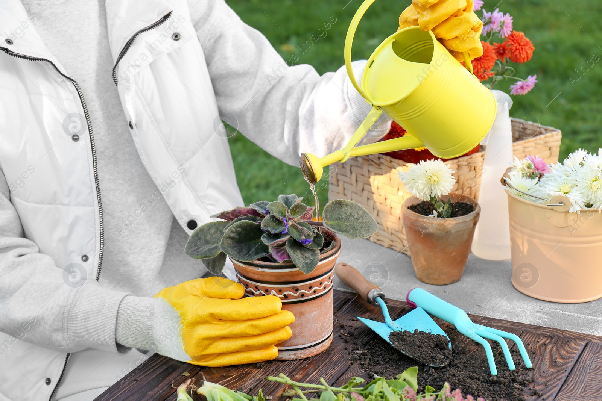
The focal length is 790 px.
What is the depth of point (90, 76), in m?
1.212
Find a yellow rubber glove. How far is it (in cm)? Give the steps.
Pixel: (218, 324)
Edge pixels: (154, 318), (290, 329)
Span in the image = √((290 − 154)² + (329 − 318)²) = 136 px
Physical span ≈ 16.7 cm
Depth = focal length × physical span ÷ span in the image = 790 × 16.7 ÷ 136 = 97.0 cm
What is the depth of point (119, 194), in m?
1.238
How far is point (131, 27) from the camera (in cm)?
117.3
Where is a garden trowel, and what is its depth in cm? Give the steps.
Pixel: (389, 323)
Edge pixels: (335, 267), (447, 363)
Span in the image = √((447 − 335)² + (363 − 267)²) = 148 px
Physical span ≈ 19.3 cm
Depth = focal length × physical span ÷ span in the image = 790 × 19.3 ÷ 148 = 103.0 cm
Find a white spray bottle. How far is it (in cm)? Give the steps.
Pixel: (492, 189)
Edge pixels: (490, 259), (502, 93)
Span in the image = √((502 − 490)² + (259 − 93)²) = 166 px
Physical span ≈ 26.3 cm
Depth = focal length × physical span ÷ span in the image = 790 × 26.3 ÷ 166 = 125.2 cm
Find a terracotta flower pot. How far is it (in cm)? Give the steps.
Pixel: (297, 299)
Edge pixels: (270, 262), (327, 347)
Span in the image = √((327 − 270)² + (347 − 262)²) = 102 px
Physical span ≈ 12.5 cm
Depth = focal length × physical span ÷ span in the image = 790 × 12.5 ÷ 102 = 96.8 cm
